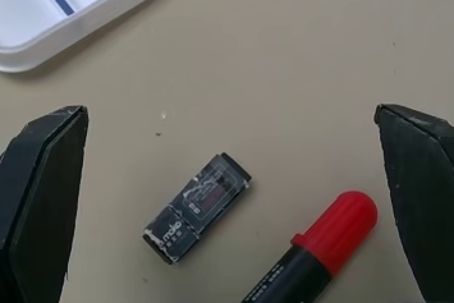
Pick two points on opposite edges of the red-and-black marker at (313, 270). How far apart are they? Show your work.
Actual size ≈ 1.7 cm
Endpoints: (289, 251), (327, 282)
Apparent size = sqrt((327 - 289)^2 + (282 - 251)^2) = 49 px
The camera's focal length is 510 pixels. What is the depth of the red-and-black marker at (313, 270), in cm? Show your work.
Depth = focal length * actual size / apparent size = 510 * 1.7 / 49 = 17.7 cm
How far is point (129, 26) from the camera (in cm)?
21.6
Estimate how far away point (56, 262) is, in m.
0.101
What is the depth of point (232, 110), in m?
0.208
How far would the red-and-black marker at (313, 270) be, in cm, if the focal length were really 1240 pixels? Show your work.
Depth = focal length * actual size / apparent size = 1240 * 1.7 / 49 = 43.0 cm
